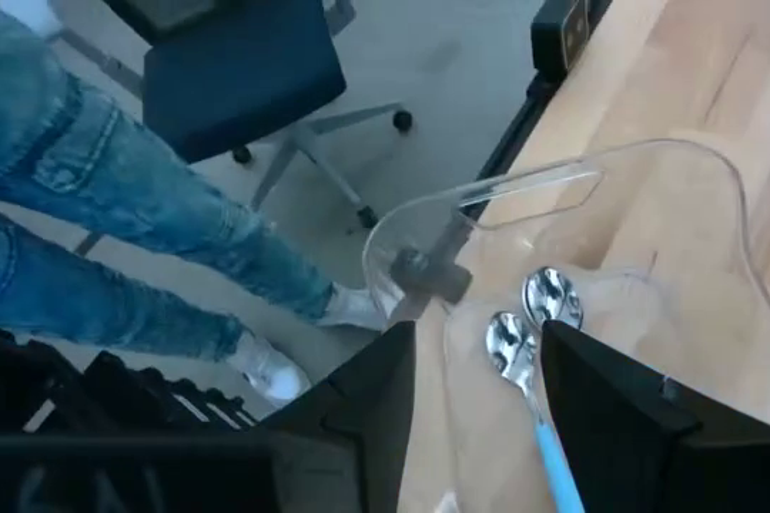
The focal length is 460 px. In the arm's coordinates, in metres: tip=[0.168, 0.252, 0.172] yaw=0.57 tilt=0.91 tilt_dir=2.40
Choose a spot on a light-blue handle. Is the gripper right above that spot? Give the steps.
Light-blue handle: pixel (555, 475)
Going straight down, the gripper lands at: (551, 441)
Error right in the image ~ 0.001 m
Error up in the image ~ -0.019 m
Image right, in the arm's axes = (cos(yaw), sin(yaw)) = (cos(0.57), sin(0.57)) = (0.842, 0.540)
Image up, in the arm's axes = (-sin(yaw), cos(yaw)) = (-0.540, 0.842)
Move = error right * image right + error up * image up = 0.001 * (0.842, 0.540) + (-0.019) * (-0.540, 0.842) = (0.011, -0.015) m
New position = tip + move = (0.168, 0.252) + (0.011, -0.015) = (0.179, 0.237) m
Distance to move = sqrt(0.011**2 + (-0.015)**2) = 0.019 m
Lined up (within 0.02 m)? 0.019 < 0.02, so yes
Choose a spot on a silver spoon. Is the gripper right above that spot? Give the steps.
Silver spoon: pixel (549, 292)
Going straight down, the gripper lands at: (551, 441)
Error right in the image ~ 0.010 m
Error up in the image ~ 0.080 m
Image right, in the arm's axes = (cos(yaw), sin(yaw)) = (cos(0.57), sin(0.57)) = (0.842, 0.540)
Image up, in the arm's axes = (-sin(yaw), cos(yaw)) = (-0.540, 0.842)
Move = error right * image right + error up * image up = 0.010 * (0.842, 0.540) + 0.080 * (-0.540, 0.842) = (-0.035, 0.073) m
New position = tip + move = (0.168, 0.252) + (-0.035, 0.073) = (0.133, 0.325) m
Distance to move = sqrt((-0.035)**2 + 0.073**2) = 0.081 m
Lined up (within 0.02 m)? 0.081 >= 0.02, so no
